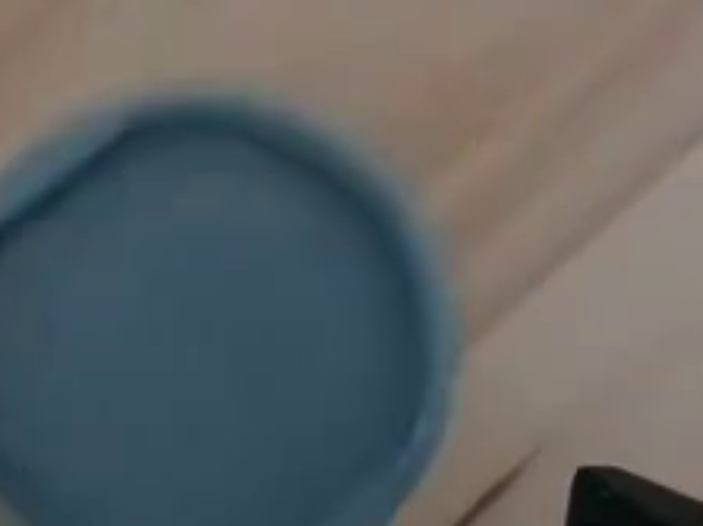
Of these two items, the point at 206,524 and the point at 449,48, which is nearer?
the point at 206,524

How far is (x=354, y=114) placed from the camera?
183mm

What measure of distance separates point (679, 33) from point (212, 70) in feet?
0.264

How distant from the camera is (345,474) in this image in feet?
0.398

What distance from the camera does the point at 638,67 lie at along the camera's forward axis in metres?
0.189

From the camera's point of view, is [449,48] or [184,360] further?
[449,48]

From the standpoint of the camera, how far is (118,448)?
0.119 metres

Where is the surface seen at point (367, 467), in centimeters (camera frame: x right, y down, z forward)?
(0.2, 2.4, 12.2)

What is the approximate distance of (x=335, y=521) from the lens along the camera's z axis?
12.0cm

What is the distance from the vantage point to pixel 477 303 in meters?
0.182

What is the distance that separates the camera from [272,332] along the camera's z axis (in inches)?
4.85

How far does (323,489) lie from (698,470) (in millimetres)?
87

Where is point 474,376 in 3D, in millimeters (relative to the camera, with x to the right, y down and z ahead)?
(20, 20, 181)

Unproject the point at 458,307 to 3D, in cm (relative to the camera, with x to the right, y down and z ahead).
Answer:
(1.8, 0.8, 18.2)

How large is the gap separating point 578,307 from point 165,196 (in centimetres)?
8.8

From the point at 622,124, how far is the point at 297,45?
5.7 centimetres

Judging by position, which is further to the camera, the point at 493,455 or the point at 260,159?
the point at 493,455

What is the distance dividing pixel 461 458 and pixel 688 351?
4.3cm

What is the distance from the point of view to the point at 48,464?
0.385 feet

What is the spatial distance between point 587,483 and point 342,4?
10.5cm

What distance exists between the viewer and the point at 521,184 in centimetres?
18.5
